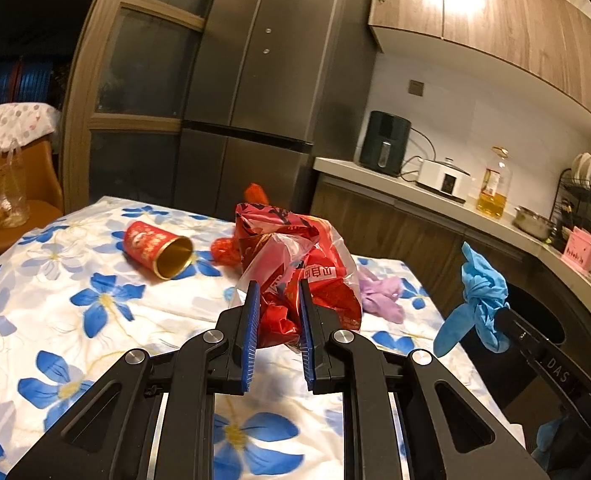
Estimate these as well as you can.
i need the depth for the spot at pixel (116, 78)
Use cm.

75.1

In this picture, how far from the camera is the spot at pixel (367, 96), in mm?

1279

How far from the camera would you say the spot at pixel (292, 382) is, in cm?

22.0

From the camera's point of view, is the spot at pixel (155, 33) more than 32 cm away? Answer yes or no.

Yes

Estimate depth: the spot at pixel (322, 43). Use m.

0.716

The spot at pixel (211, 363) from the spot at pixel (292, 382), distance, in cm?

18.3

